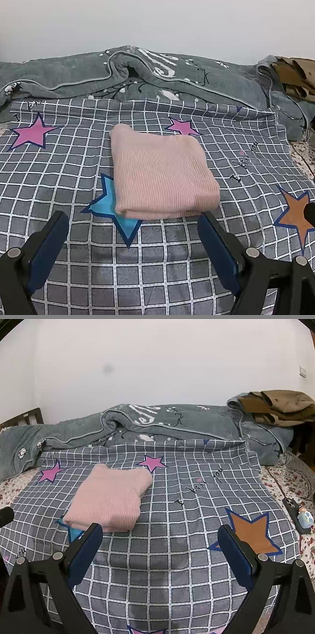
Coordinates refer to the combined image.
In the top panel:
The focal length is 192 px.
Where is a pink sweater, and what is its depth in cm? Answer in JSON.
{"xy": [160, 177], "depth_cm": 35.5}
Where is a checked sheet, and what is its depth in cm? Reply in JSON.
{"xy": [104, 282], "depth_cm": 27.2}
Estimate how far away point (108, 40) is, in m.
0.835
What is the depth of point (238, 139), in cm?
57.1
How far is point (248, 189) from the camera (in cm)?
39.4
